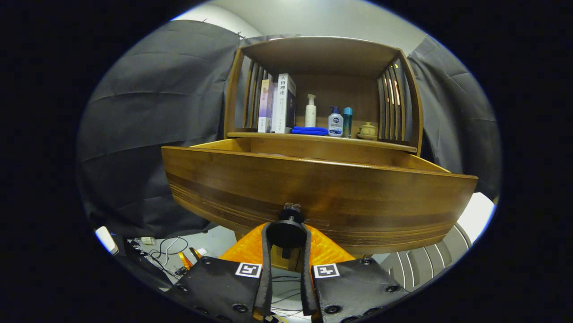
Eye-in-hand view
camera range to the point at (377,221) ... 15 cm
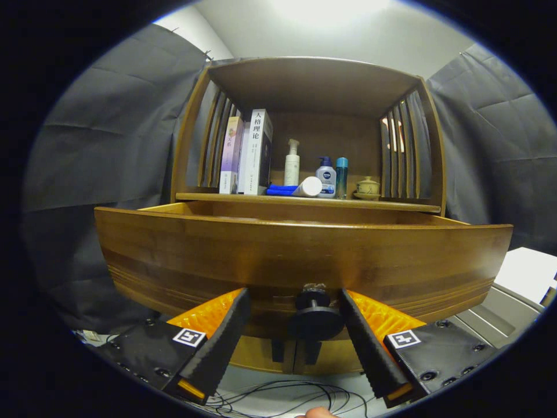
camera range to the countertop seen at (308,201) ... 32 cm
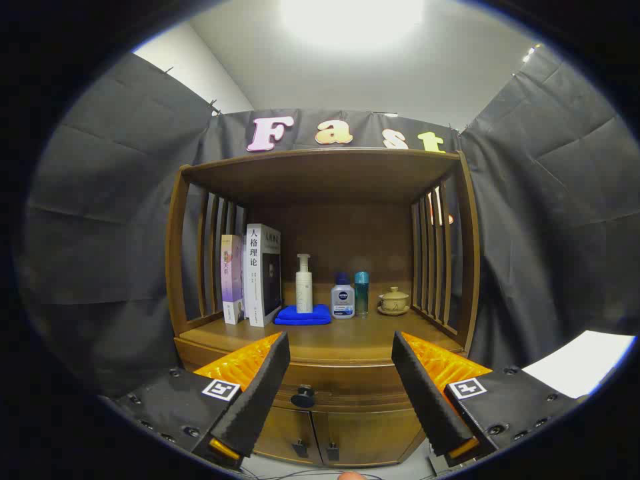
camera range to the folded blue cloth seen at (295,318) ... 50 cm
